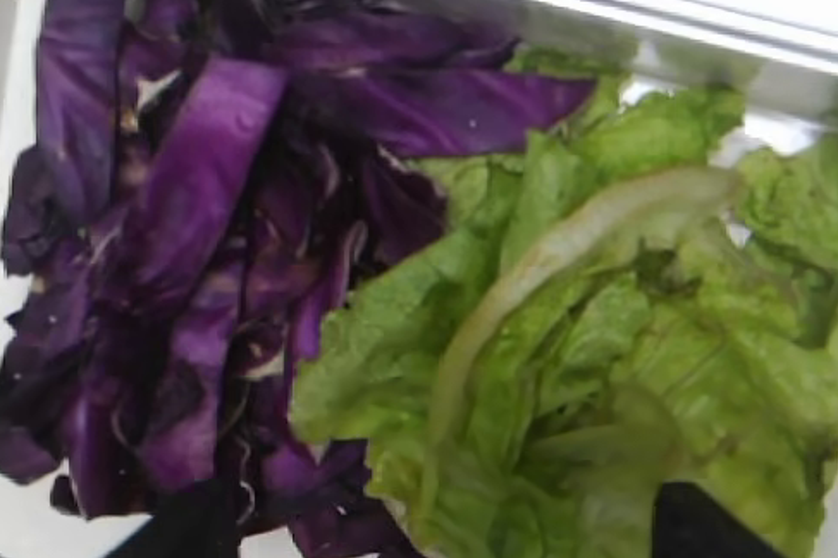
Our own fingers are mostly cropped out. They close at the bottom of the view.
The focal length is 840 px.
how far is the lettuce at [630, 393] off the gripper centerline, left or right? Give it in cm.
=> right by 3.6
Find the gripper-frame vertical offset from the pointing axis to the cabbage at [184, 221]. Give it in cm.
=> up by 2.9
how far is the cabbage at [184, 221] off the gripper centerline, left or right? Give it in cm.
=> left by 5.3
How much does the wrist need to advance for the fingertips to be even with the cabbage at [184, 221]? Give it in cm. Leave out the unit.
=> 7.0
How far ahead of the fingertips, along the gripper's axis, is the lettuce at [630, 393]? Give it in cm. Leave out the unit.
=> 4.5
